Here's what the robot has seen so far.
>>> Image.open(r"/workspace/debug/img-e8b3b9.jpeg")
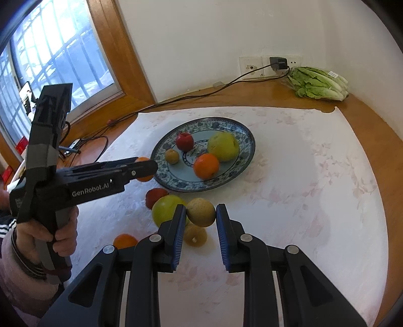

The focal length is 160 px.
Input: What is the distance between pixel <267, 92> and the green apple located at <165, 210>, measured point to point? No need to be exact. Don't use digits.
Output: Forty-three centimetres.
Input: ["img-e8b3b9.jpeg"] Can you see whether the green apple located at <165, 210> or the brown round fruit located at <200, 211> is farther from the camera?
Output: The green apple.
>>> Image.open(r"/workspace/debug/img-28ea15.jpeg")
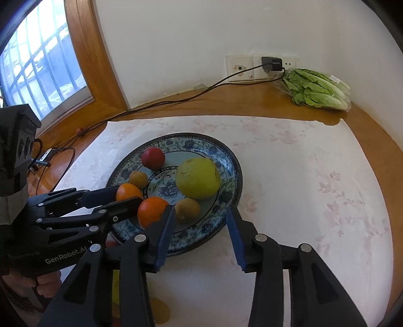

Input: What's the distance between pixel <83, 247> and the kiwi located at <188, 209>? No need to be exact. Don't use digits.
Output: Ten centimetres.
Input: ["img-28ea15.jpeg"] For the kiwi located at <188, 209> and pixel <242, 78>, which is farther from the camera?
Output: Pixel <242, 78>.
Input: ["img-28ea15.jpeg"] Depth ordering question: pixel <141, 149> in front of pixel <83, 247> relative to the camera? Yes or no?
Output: No.
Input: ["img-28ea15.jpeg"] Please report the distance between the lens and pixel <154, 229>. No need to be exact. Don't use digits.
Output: Nine centimetres.
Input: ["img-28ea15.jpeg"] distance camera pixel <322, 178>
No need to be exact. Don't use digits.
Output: Fifteen centimetres.
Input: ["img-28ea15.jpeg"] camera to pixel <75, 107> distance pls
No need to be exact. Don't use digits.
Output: Forty-one centimetres.
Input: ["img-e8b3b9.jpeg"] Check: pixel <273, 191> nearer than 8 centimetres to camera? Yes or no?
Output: No.
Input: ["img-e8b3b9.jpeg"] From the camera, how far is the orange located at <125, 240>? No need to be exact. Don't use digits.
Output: Sixteen centimetres.
